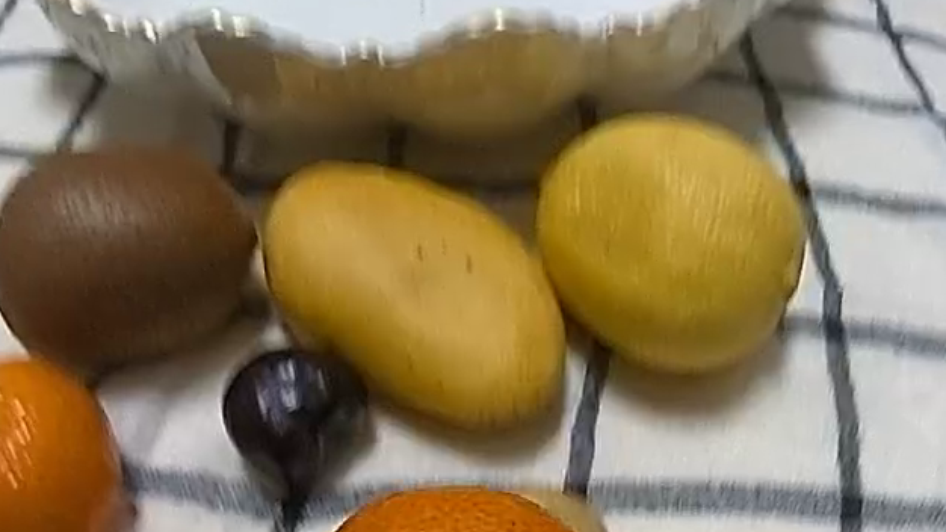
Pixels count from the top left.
Which half of the picture (right or left) would you mask so that the lemon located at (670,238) stays visible?
left
To turn away from the lemon, should the wrist camera pan left or right?
left
